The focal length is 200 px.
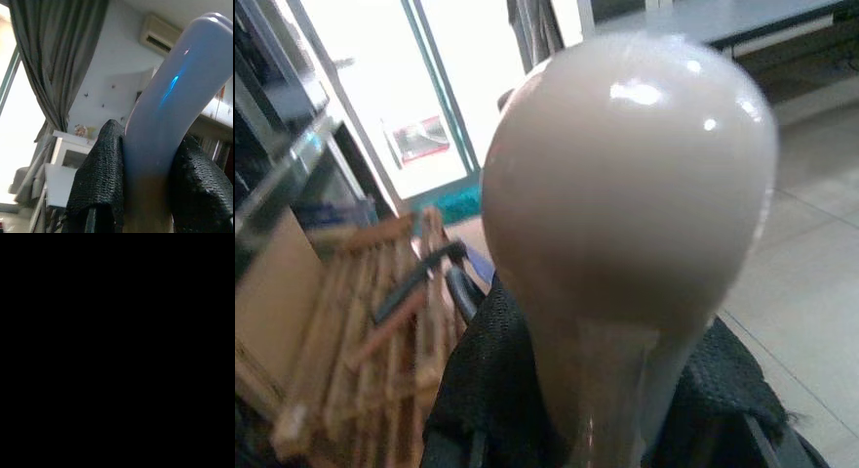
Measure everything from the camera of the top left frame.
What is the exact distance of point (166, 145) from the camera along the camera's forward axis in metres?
0.068

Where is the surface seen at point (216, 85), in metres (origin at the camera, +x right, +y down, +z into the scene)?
(0.035, -0.011, 0.067)

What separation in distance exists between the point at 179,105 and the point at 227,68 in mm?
21

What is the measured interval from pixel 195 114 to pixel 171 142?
0.043 ft

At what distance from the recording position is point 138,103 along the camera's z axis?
7.3cm

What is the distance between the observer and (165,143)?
68 mm

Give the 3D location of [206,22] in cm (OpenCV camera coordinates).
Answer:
(3.0, -3.2, 6.4)

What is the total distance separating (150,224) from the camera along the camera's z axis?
0.241 feet

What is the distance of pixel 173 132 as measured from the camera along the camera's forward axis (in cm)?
6.7

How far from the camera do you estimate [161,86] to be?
0.068m

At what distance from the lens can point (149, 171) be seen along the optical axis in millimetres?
70

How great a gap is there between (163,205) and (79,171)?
1.34 inches

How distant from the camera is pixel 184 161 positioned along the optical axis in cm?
6.6

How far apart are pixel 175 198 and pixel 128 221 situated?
19mm

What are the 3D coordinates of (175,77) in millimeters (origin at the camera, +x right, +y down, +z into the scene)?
(20, -13, 66)

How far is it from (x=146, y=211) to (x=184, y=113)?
1.53 inches

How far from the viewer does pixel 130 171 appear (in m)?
0.070
